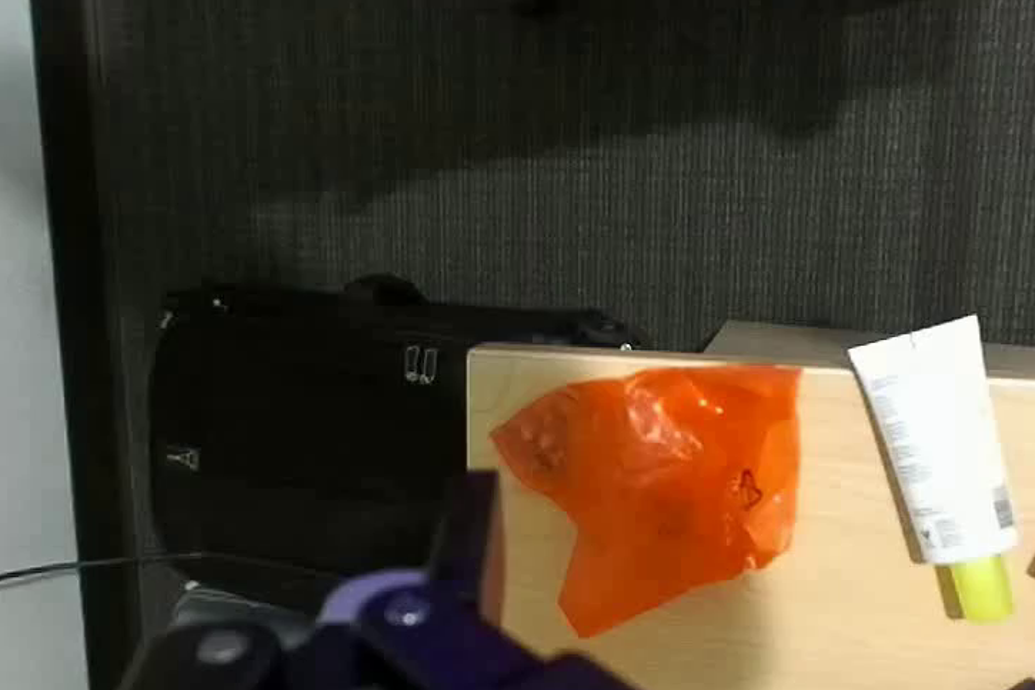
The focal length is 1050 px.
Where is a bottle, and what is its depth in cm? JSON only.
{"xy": [941, 450], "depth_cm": 43.8}
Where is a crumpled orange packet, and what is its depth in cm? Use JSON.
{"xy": [661, 480], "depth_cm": 46.6}
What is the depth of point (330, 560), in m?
1.130
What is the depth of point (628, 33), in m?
1.182
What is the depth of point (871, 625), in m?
0.481
